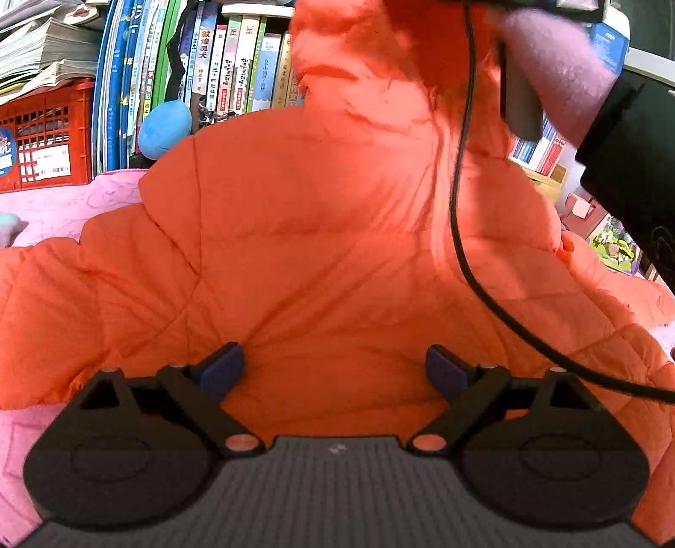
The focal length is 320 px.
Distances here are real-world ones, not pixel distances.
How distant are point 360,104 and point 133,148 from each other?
31.2 cm

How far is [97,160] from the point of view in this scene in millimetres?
311

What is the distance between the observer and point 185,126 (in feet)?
1.04

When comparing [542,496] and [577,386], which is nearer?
[542,496]

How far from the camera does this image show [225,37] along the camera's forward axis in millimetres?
311

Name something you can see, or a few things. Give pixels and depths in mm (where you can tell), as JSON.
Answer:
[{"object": "pink bedspread", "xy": [59, 201]}, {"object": "orange puffer jacket", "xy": [328, 235]}, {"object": "red crate", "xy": [42, 141]}, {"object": "blue plush toy", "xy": [163, 129], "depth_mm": 302}]

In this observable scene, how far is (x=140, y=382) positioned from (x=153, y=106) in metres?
0.38

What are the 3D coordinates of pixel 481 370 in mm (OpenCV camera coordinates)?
(48, 32, 96)

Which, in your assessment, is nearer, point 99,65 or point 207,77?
point 99,65

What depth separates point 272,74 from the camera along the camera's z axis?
1.224 ft

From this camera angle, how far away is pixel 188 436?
57 millimetres

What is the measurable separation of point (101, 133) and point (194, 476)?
42.9 centimetres

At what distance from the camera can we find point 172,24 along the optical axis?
0.26m

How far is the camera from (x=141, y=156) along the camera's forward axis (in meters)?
0.33

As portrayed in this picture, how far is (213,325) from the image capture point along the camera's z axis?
0.15 meters

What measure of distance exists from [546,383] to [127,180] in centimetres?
43.2

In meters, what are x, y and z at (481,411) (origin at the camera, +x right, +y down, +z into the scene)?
(0.037, 0.035, 0.069)
